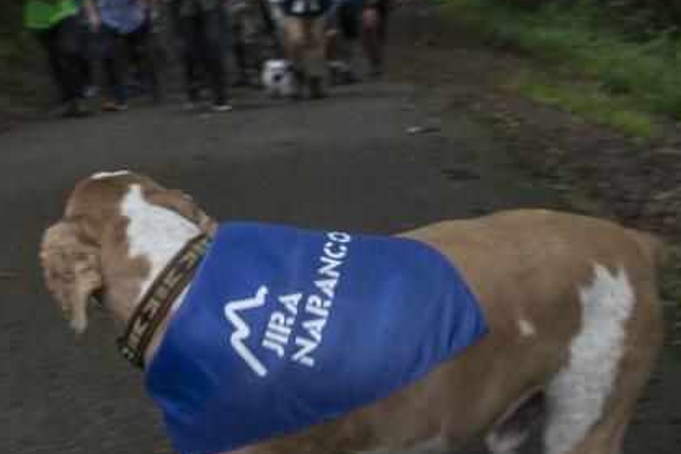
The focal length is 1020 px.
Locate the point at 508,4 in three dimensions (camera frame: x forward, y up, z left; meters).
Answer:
(25.32, 5.37, -4.03)

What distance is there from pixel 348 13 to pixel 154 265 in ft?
37.2

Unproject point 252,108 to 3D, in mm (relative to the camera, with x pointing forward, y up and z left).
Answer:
(11716, 1350, 1022)

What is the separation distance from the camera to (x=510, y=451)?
3.23m

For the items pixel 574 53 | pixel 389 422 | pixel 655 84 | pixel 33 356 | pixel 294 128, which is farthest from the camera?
pixel 574 53

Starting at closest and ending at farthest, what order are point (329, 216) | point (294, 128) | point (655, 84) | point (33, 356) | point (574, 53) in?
point (33, 356)
point (329, 216)
point (294, 128)
point (655, 84)
point (574, 53)

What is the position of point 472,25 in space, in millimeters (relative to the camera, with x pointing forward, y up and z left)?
(23292, 4487, -2916)

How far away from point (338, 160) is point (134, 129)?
3140mm

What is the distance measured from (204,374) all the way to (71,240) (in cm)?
53

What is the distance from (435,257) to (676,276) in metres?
3.28

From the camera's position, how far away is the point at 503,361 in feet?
9.25

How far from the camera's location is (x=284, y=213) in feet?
23.2

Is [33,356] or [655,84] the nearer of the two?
[33,356]

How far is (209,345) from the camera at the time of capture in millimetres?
2515

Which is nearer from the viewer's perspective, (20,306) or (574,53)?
(20,306)

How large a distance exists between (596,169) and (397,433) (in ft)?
18.1

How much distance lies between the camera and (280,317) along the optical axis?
8.36 ft

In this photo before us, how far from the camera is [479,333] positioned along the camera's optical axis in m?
2.70

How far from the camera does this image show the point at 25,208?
7583mm

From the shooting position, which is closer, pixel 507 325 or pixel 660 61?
pixel 507 325

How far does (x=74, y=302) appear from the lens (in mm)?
2646

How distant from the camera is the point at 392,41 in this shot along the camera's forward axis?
21133 mm

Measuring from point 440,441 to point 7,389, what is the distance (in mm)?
2579
